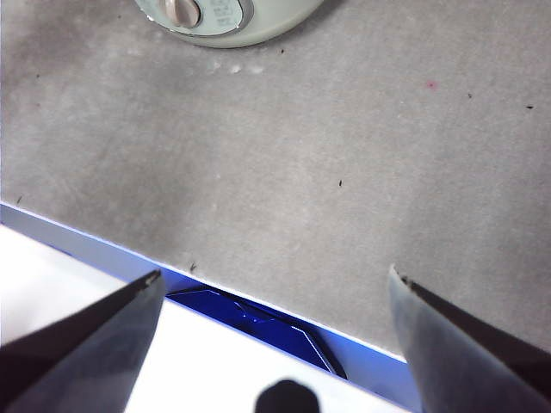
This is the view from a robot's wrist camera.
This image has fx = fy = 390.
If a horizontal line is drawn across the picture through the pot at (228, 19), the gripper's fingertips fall below it.
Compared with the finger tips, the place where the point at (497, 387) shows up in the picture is lower.
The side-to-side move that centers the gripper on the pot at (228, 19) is 48mm left.
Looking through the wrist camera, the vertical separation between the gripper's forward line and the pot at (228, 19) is 102mm up.
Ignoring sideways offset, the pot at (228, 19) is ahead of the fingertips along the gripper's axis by 279mm.
